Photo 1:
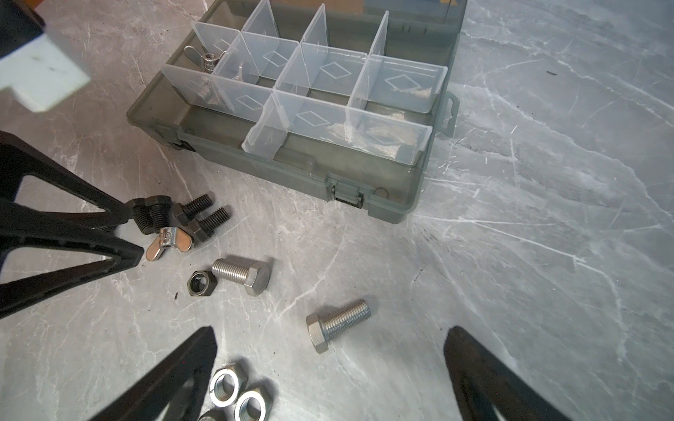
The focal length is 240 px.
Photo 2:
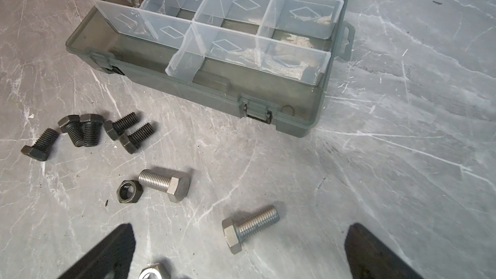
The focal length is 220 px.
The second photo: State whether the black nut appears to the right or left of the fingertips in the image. left
